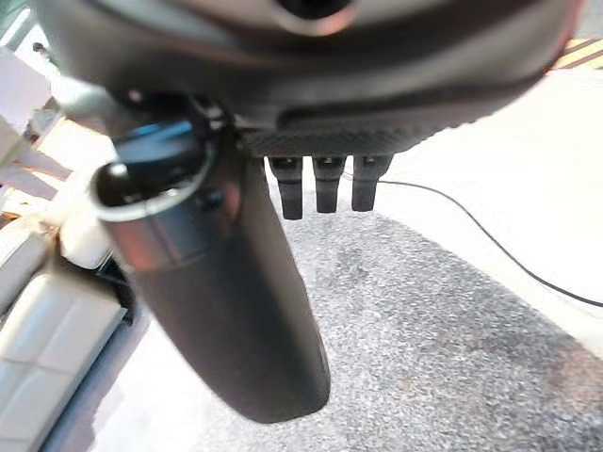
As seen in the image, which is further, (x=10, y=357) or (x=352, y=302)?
(x=10, y=357)

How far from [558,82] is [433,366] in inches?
18.02

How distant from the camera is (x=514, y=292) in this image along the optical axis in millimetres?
334

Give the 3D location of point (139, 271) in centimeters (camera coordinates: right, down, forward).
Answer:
(-3.5, 0.8, 6.2)

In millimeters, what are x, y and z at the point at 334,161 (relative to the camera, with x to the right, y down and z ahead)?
(14, -30, 114)

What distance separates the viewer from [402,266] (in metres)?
0.44

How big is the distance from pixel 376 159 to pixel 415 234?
14.91 inches

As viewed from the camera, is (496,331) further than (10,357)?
No

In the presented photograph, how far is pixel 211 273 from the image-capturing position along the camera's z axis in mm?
63

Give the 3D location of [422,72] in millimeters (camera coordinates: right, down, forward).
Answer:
(21, -28, 49)

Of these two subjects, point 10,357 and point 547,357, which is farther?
point 10,357

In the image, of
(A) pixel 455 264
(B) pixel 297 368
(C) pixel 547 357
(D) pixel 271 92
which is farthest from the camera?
(A) pixel 455 264

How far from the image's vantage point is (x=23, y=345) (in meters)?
0.71

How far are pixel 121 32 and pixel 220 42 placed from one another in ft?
0.05

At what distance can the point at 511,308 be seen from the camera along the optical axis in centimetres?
32.9

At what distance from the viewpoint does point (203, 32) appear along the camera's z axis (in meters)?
0.04

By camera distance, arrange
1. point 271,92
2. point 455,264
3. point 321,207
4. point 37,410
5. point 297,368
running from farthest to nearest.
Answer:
point 37,410
point 455,264
point 321,207
point 297,368
point 271,92

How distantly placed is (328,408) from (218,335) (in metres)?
0.41

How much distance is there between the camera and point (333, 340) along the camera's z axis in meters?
0.46

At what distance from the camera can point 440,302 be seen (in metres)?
0.38

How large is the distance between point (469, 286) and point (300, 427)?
1.040 feet

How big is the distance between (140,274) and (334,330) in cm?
44.1

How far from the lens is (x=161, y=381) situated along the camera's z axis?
669 mm
